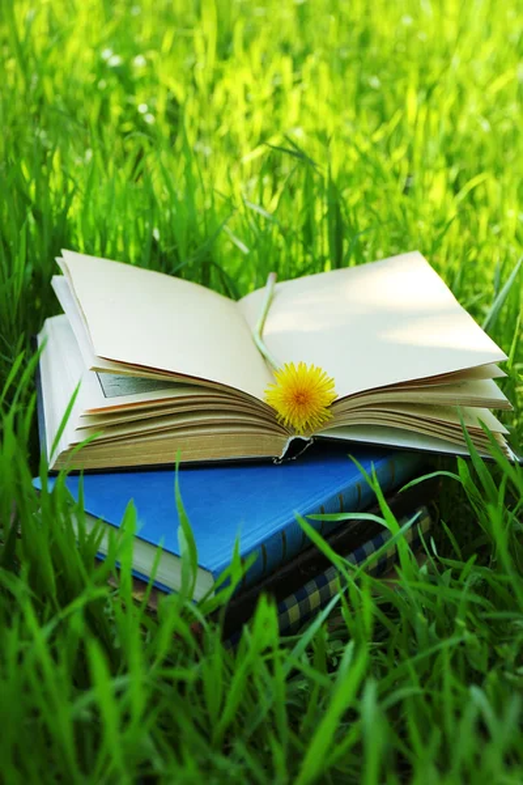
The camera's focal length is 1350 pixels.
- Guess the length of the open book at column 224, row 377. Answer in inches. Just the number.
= 10.0
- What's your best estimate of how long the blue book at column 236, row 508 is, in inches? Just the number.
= 7.6
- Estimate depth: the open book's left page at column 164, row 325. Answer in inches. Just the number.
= 30.2
